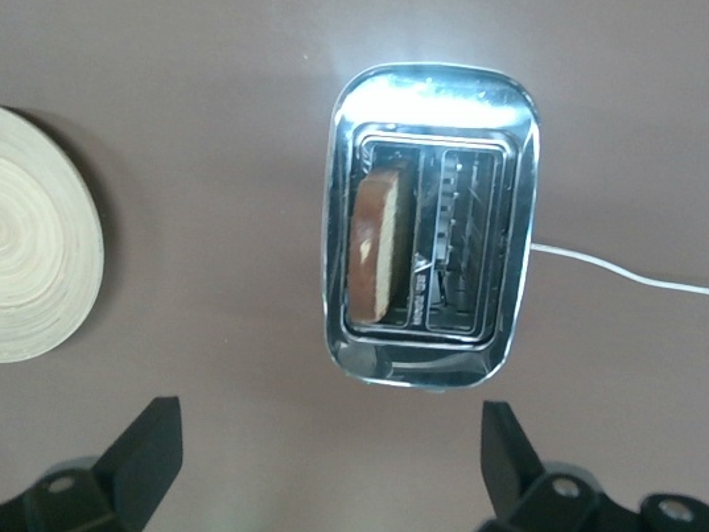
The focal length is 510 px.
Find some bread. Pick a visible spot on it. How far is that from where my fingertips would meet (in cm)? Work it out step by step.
Where the fingertips would meet: at (336, 412), depth ≈ 16.4 cm
Bread: at (380, 227), depth ≈ 32.9 cm
Forward = object depth - fingertip depth = 32.9 - 16.4 = 16.5 cm
Right of the fingertips ≈ 1.8 cm
Down from the fingertips ≈ -5.9 cm
Total distance = √(forward² + right² + down²) = √(16.5² + 1.8² + (-5.9)²) = 17.6 cm
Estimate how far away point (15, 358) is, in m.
0.597
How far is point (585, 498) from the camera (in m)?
0.101
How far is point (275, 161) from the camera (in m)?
0.559
